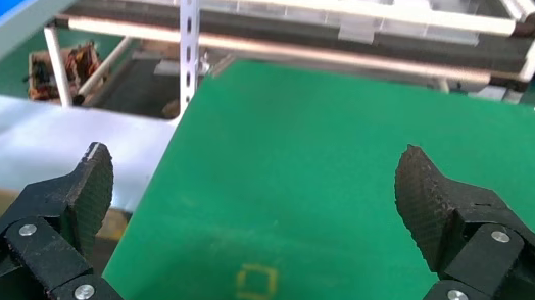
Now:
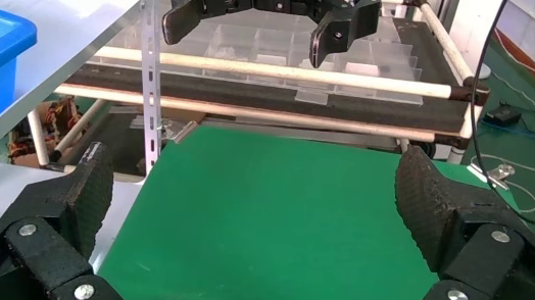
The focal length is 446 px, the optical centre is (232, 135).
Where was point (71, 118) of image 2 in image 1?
[92, 65]
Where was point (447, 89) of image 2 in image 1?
[510, 24]
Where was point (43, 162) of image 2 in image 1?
[67, 106]
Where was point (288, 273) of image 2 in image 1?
[346, 212]
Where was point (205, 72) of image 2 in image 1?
[240, 7]
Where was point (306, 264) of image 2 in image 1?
[365, 203]
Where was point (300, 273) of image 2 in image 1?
[360, 212]
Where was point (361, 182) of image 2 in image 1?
[419, 119]
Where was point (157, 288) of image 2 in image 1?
[204, 223]
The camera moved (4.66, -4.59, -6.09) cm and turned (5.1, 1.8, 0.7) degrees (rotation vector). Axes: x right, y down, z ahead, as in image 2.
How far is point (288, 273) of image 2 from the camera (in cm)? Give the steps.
Same point in image 1: (346, 212)
Lens distortion: small
Without the rotation = (346, 212) rotated by (-5.1, -1.8, -0.7) degrees = (334, 252)
Shift in x = 334 − 288 = 46 px
Pixels from centre = 334 − 232 = 102 px
Depth = (focal length × move right − pixels from centre × move ahead) ÷ shift = (446 × 4.66 − 102 × (-6.09)) ÷ 46 = (2078.36 − (-621.18)) ÷ 46 = 2699.54 ÷ 46 = 58.7 cm
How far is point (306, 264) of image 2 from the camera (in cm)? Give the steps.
Same point in image 1: (365, 203)
Lens distortion: small
Without the rotation = (365, 203) rotated by (-5.1, -1.8, -0.7) degrees = (353, 242)
Shift in x = 353 − 306 = 47 px
Pixels from centre = 353 − 232 = 121 px
Depth = (focal length × move right − pixels from centre × move ahead) ÷ shift = (446 × 4.66 − 121 × (-6.09)) ÷ 47 = (2078.36 − (-736.89)) ÷ 47 = 2815.25 ÷ 47 = 59.9 cm
